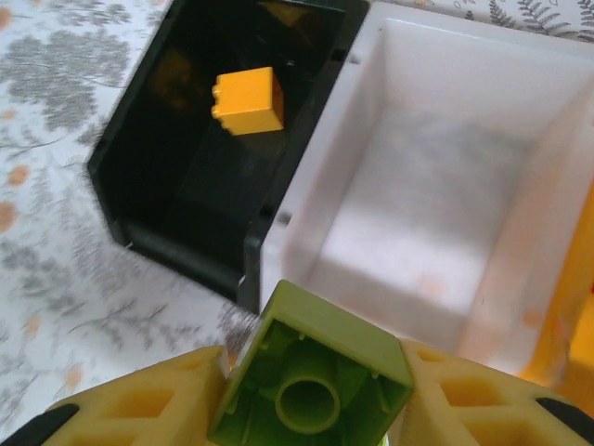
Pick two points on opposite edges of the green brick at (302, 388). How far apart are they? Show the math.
Physical span ≈ 3.3 cm
Opposite edges: (240, 356), (386, 431)
Apparent span = √((386 - 240)² + (431 - 356)²) = 164 px
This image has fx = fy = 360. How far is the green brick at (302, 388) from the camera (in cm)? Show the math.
Depth = focal length × physical span / apparent span = 360 × 3.3 / 164 = 7.2 cm
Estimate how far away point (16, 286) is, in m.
0.299
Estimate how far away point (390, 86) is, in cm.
23.5
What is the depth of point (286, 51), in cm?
25.0
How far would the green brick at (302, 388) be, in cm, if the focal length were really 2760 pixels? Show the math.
Depth = focal length × physical span / apparent span = 2760 × 3.3 / 164 = 55.5 cm
